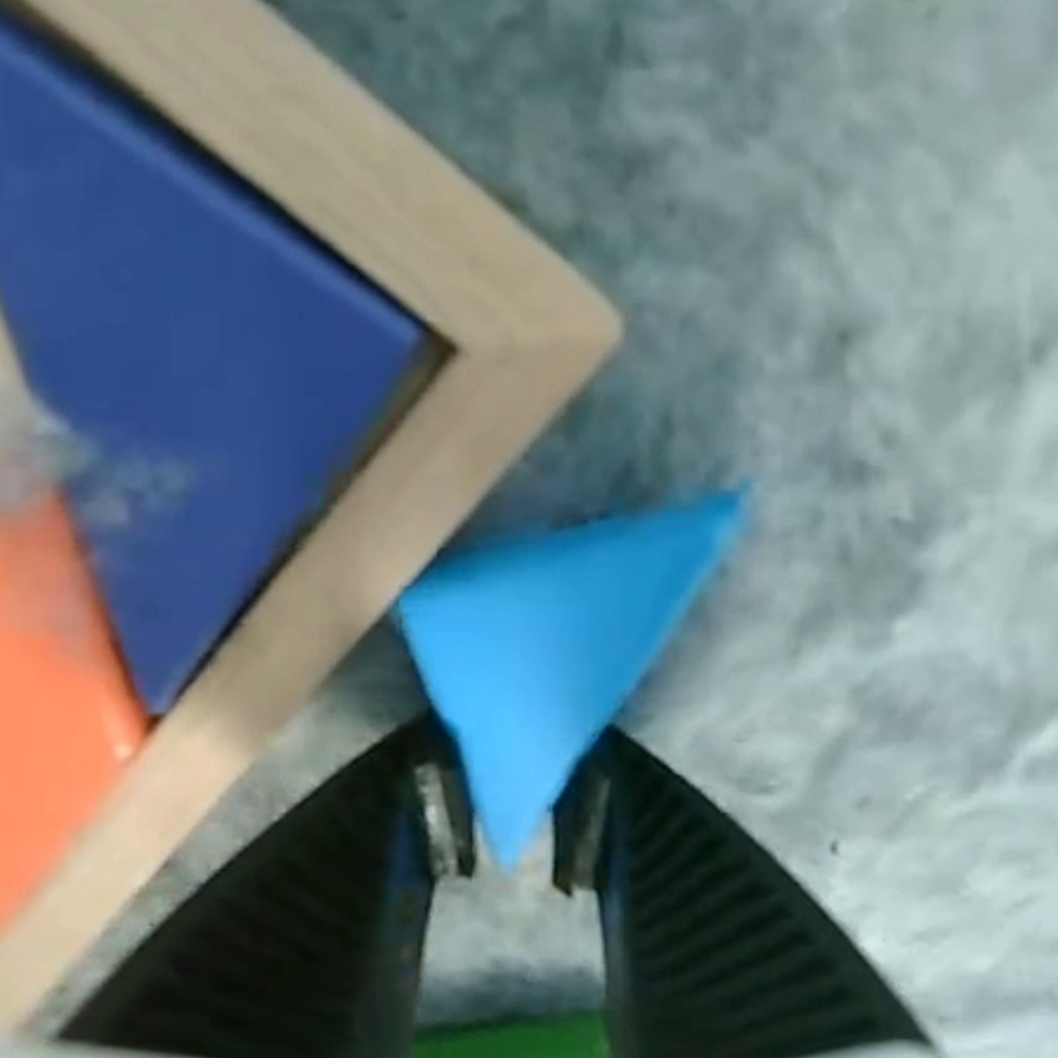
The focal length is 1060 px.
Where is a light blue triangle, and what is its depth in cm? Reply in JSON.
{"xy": [563, 622], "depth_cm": 10.1}
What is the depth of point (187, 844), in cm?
12.7
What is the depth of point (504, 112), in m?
0.09
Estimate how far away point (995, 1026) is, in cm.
13.4
